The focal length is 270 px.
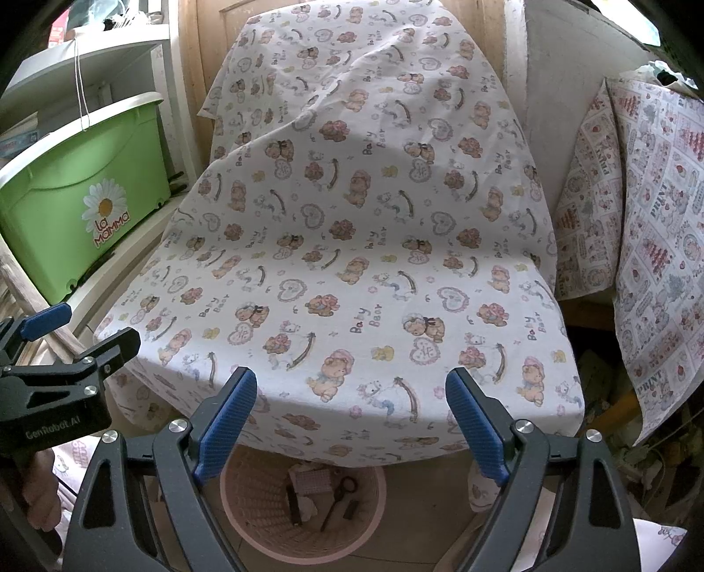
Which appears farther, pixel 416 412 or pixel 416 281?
pixel 416 281

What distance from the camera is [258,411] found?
212mm

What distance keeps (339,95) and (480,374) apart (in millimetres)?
347

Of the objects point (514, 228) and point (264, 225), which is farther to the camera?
point (264, 225)

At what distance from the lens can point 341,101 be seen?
271 millimetres

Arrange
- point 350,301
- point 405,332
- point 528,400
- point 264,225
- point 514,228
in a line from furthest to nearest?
point 264,225 > point 514,228 > point 350,301 > point 405,332 > point 528,400

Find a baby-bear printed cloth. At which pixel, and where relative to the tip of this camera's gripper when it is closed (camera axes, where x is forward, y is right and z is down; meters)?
[352,263], offset (0.186, -0.001, -0.075)

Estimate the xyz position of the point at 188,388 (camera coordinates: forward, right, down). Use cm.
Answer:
(22.5, -16.5, 9.2)

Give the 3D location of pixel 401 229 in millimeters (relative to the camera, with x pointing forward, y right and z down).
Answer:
(341, 64, -87)

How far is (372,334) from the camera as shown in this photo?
0.778 feet

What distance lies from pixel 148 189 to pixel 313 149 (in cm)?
43.5

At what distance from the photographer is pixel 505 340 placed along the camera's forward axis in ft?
0.71

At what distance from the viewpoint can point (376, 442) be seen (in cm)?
21.3

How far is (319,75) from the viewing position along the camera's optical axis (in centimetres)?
32.9

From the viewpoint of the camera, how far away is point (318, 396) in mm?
194

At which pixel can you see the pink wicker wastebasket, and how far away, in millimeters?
(245, 505), 311 millimeters

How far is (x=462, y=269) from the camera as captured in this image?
29.5cm

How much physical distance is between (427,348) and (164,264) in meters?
0.40

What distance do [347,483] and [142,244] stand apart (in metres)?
0.64
